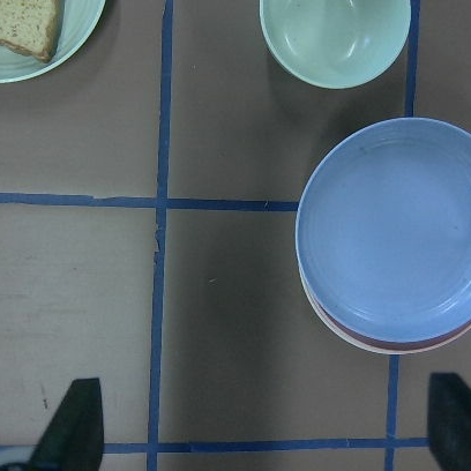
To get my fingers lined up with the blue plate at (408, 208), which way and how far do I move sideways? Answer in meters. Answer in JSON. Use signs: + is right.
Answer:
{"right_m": 0.171}
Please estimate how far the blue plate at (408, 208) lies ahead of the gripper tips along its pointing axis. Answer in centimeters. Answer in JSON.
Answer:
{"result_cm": 37.4}
